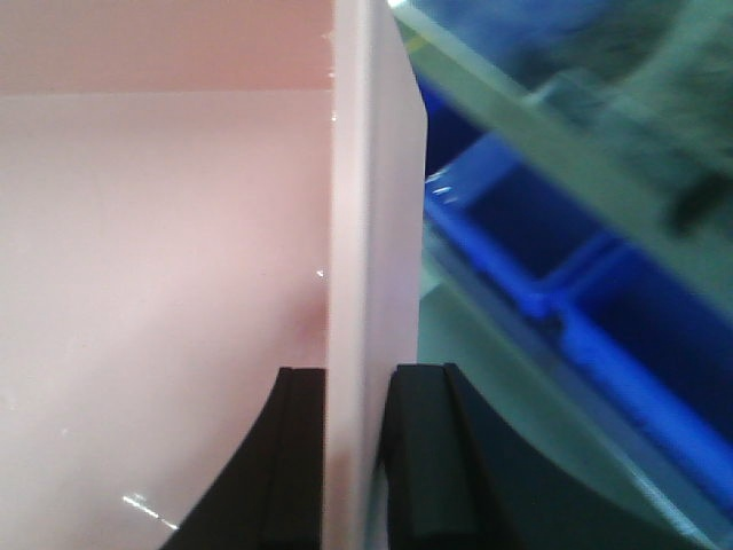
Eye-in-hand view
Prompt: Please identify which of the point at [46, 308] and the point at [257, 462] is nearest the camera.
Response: the point at [257, 462]

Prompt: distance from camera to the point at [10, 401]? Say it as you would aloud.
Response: twenty-one centimetres

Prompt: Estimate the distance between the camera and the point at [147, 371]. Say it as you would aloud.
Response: twenty-one centimetres

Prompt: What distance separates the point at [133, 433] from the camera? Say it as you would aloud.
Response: twenty centimetres

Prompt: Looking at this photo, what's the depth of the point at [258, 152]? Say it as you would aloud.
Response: twenty-two centimetres

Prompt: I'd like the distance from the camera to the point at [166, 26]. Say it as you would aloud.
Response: twenty-one centimetres

